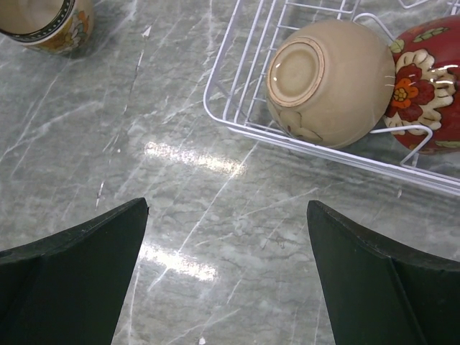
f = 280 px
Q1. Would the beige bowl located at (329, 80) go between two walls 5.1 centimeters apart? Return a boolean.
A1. false

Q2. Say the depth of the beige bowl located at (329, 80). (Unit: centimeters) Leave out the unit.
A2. 20.2

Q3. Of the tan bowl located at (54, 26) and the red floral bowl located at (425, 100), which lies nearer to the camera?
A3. red floral bowl

